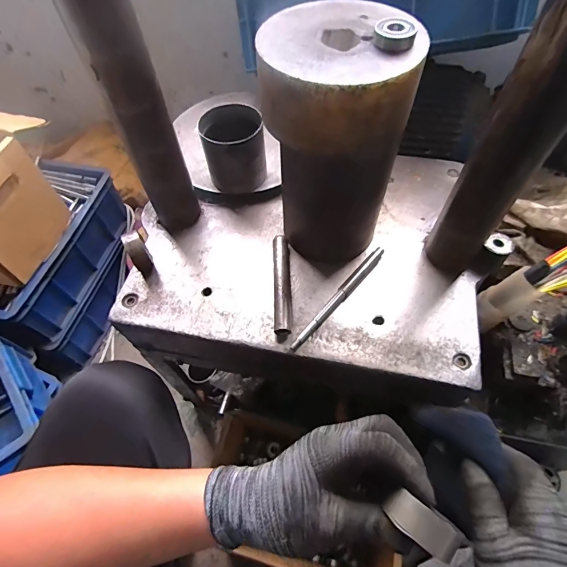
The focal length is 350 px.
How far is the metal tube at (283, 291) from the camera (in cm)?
46.9
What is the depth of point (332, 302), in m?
0.450
